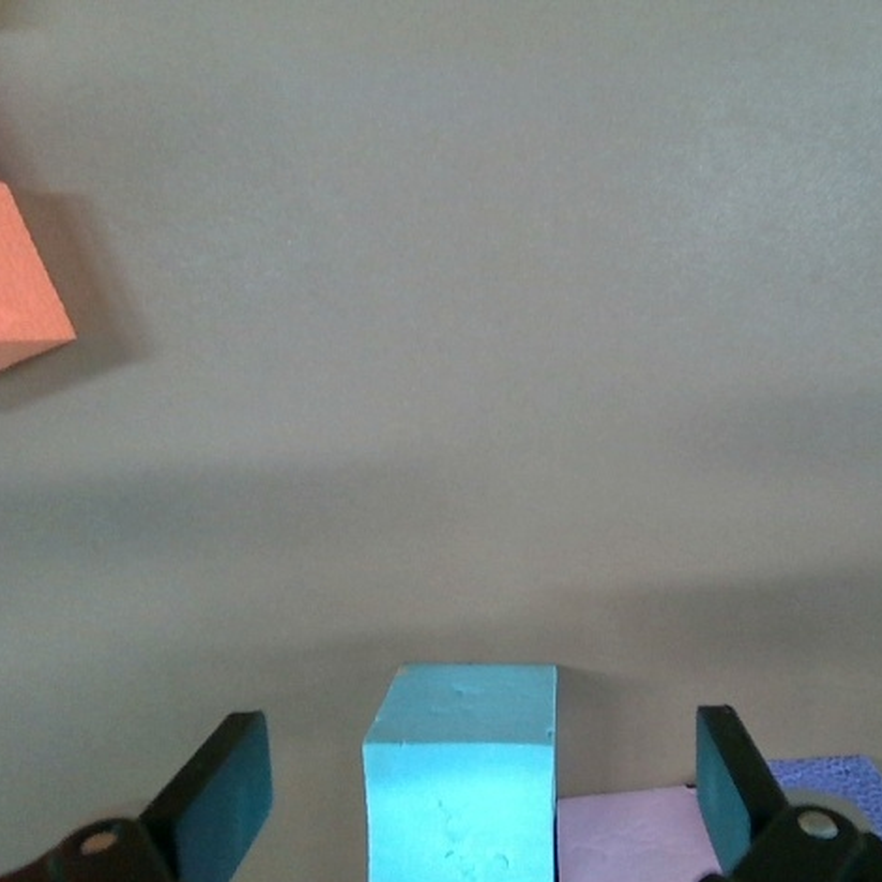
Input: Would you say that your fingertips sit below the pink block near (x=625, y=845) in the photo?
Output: no
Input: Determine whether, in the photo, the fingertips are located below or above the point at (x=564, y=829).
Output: above
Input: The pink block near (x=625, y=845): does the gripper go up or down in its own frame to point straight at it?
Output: down
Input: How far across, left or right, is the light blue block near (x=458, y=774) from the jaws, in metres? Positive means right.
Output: -0.012
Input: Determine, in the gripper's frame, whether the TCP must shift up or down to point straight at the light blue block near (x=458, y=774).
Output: down
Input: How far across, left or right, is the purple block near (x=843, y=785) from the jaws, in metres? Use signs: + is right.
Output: +0.130
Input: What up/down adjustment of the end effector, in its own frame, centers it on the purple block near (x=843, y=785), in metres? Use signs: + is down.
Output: +0.079
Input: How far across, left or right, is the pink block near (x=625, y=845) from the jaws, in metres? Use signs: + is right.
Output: +0.045
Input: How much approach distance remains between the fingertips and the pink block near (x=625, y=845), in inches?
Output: 3.5
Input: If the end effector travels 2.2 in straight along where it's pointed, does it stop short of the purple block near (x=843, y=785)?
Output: yes
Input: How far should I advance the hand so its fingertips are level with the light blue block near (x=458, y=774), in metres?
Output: 0.062
